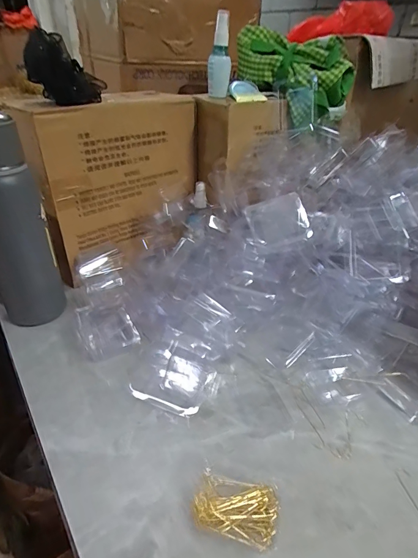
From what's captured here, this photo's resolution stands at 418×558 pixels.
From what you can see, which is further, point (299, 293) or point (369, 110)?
point (369, 110)

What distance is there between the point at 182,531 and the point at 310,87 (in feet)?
2.247

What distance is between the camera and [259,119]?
0.626 m

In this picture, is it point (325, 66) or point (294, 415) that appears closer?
point (294, 415)

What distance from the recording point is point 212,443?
1.176 ft

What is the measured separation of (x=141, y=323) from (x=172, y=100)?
14.92 inches

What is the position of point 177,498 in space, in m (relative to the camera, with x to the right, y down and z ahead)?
(-0.029, 0.203, 0.310)

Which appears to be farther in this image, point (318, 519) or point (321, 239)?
point (321, 239)

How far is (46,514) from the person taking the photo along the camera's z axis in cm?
60.4

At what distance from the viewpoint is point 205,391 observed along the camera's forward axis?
41.5cm

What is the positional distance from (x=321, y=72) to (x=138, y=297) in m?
0.498

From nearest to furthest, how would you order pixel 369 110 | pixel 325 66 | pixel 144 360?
pixel 144 360, pixel 325 66, pixel 369 110

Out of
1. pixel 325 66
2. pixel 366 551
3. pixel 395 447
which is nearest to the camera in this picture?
pixel 366 551

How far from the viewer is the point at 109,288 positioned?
0.542m

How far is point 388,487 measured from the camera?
1.068ft

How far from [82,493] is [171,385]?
14.7 cm

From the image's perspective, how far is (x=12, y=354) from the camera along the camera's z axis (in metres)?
0.453

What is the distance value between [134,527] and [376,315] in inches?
15.32

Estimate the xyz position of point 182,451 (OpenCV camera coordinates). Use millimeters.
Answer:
(-27, 178, 349)

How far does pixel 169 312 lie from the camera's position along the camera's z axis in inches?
20.17

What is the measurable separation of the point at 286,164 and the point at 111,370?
0.444 metres

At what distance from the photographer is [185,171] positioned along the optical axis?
64.6cm

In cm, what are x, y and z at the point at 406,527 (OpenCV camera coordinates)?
(17.5, 22.1, 29.6)
